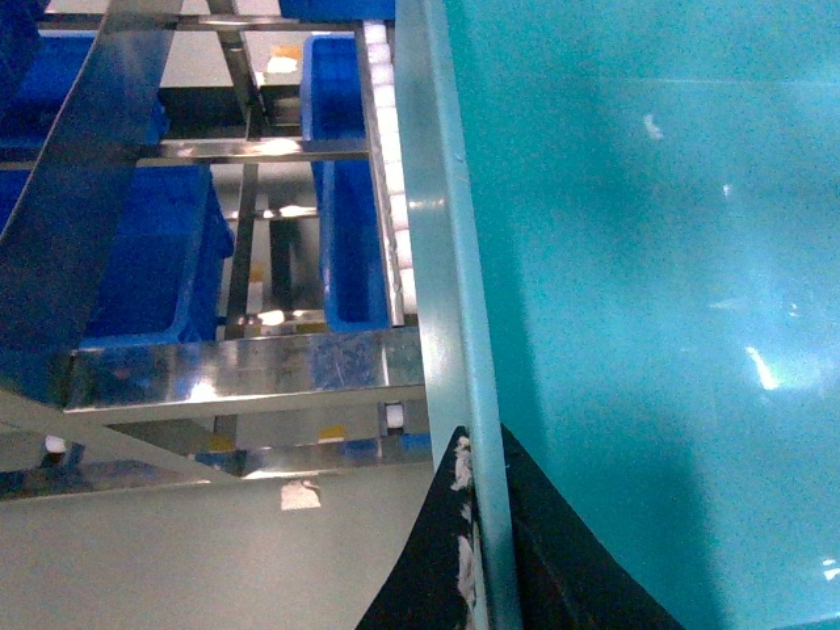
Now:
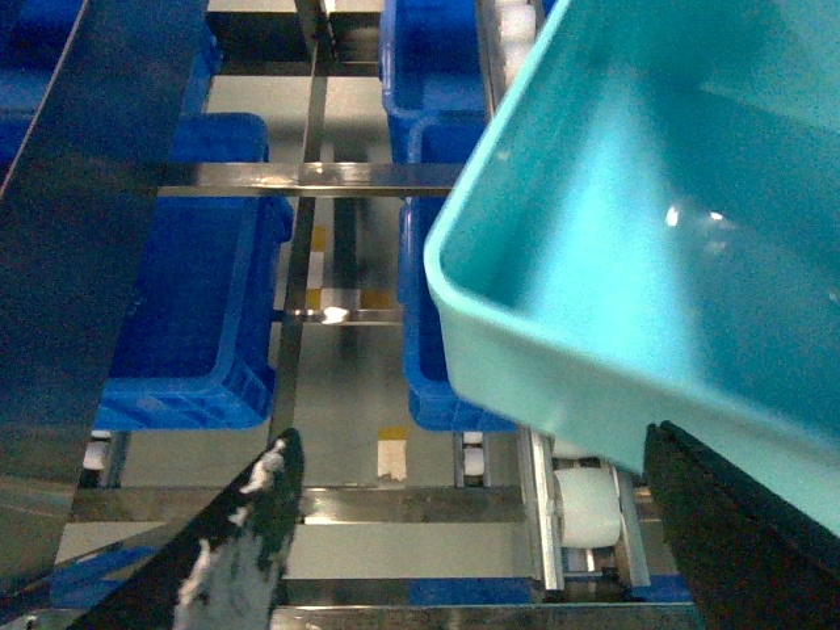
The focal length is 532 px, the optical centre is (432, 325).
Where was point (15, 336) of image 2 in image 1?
[62, 202]
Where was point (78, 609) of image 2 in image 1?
[103, 355]
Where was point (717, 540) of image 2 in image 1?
on the gripper
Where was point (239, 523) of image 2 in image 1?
on the gripper
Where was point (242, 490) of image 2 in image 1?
on the gripper
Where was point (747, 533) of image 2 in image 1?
on the gripper
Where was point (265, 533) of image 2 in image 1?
on the gripper
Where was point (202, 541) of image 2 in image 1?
on the gripper
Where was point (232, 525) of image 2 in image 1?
on the gripper
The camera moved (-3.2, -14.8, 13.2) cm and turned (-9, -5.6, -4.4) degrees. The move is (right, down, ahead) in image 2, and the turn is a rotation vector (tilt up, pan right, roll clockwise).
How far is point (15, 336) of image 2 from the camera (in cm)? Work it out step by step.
Same point in image 1: (62, 202)
Lens distortion: small
Without the rotation = (62, 202) rotated by (9, 5.6, 4.4) degrees = (131, 94)
Disparity in y = 94 - 336 = -242 px
Pixels from centre = 94 - 325 = -231 px
Depth = (focal length * move down - pixels from centre * move ahead) / disparity = (532 * (-14.8) - (-231) * 13.2) / (-242) = (-7873.6 - (-3049.2)) / (-242) = -4824.4 / (-242) = 19.9 cm
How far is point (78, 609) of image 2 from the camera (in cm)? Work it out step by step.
Same point in image 1: (103, 355)
Lens distortion: small
Without the rotation = (103, 355) rotated by (9, 5.6, 4.4) degrees = (171, 250)
Disparity in y = 250 - 609 = -359 px
Pixels from centre = 250 - 325 = -75 px
Depth = (focal length * move down - pixels from centre * move ahead) / disparity = (532 * (-14.8) - (-75) * 13.2) / (-359) = (-7873.6 - (-990)) / (-359) = -6883.6 / (-359) = 19.2 cm
